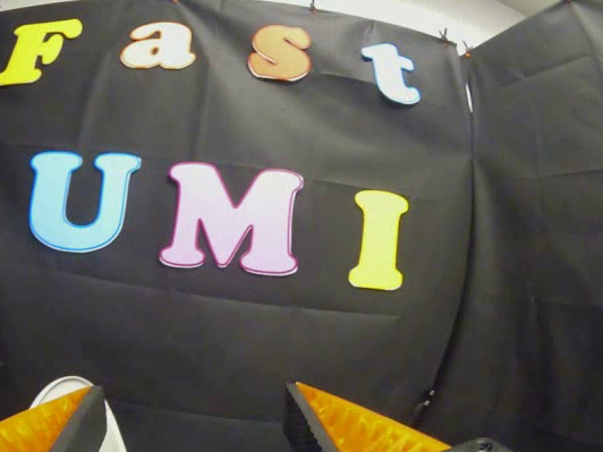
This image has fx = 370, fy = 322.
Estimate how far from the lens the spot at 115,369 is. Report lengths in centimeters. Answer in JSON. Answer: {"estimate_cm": 83.0}
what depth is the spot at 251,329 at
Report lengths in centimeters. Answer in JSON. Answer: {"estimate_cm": 92.5}
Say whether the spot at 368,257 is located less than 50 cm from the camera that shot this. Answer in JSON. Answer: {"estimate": false}
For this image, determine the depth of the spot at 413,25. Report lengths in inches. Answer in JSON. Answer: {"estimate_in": 47.9}
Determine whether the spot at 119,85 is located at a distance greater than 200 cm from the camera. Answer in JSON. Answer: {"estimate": false}
